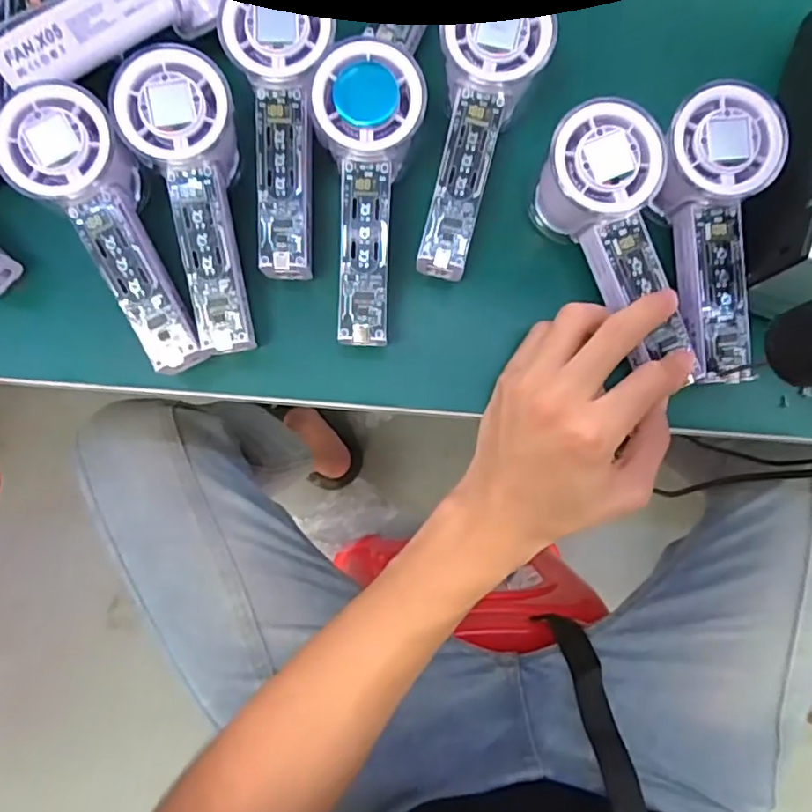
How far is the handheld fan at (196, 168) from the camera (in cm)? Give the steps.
Edges: (149, 45), (252, 349)
Real span: about 16.8 cm
Span in pixels = sqrt((252 - 149)^2 + (349 - 45)^2) = 321 px
Focal length: about 610 px
Distance = focal length * real span / span in pixels = 610 * 16.8 / 321 = 31.9 cm
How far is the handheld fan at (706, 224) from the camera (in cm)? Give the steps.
Edges: (745, 82), (699, 382)
Real span: about 15.9 cm
Span in pixels = sqrt((745 - 699)^2 + (382 - 82)^2) = 304 px
Distance = focal length * real span / span in pixels = 610 * 15.9 / 304 = 31.9 cm
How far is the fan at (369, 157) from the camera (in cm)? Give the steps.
Edges: (367, 36), (367, 345)
Real span: about 16.5 cm
Span in pixels = 345 - 36 = 309 px
Distance = focal length * real span / span in pixels = 610 * 16.5 / 309 = 32.6 cm
